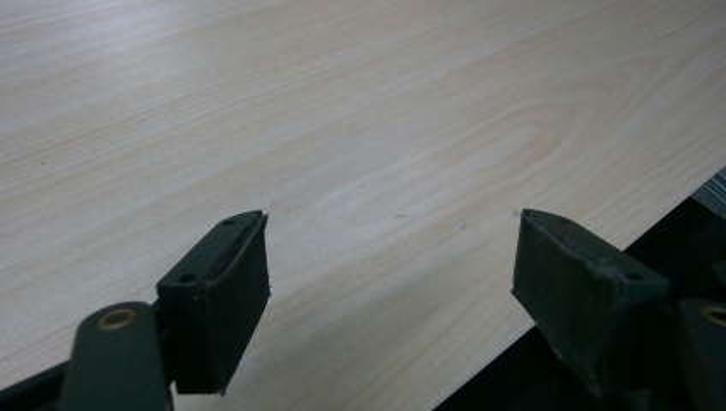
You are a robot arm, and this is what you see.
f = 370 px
Which lies at the greater depth: pixel (310, 317) or pixel (444, 190)?
Answer: Pixel (444, 190)
I'd like the distance from the camera to pixel (677, 23). Round it.
Answer: 0.24 metres
Depth check: which is nearer the camera, pixel (148, 136) or pixel (605, 98)?
Answer: Pixel (148, 136)
Need to know if pixel (48, 31) is further from the camera than pixel (36, 293). Yes or no?
Answer: Yes
